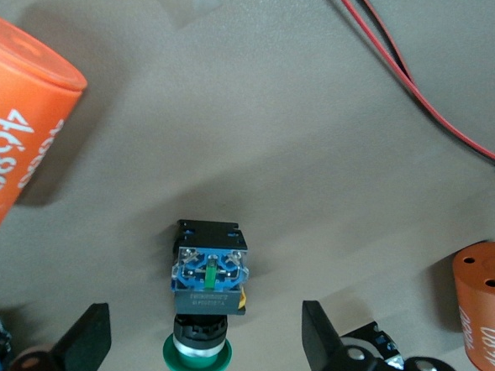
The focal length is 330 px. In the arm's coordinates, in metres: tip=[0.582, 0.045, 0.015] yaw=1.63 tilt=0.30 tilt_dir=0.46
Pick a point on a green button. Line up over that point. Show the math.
Green button: pixel (207, 305)
Spot straight below the gripper: (208, 308)
Error right in the image ≈ 0.000 m
Error up in the image ≈ 0.004 m
Image right, in the arm's axes = (cos(yaw), sin(yaw)) = (cos(1.63), sin(1.63)) = (-0.059, 0.998)
Image up, in the arm's axes = (-sin(yaw), cos(yaw)) = (-0.998, -0.059)
Move = error right × image right + error up × image up = 0.000 × (-0.059, 0.998) + 0.004 × (-0.998, -0.059) = (-0.004, 0.000) m
New position = tip + move = (0.582, 0.045) + (-0.004, 0.000) = (0.578, 0.045) m
Distance to move = √((-0.004)² + 0.000²) = 0.004 m
Lined up already (within 0.02 m)? 0.004 < 0.02, so yes
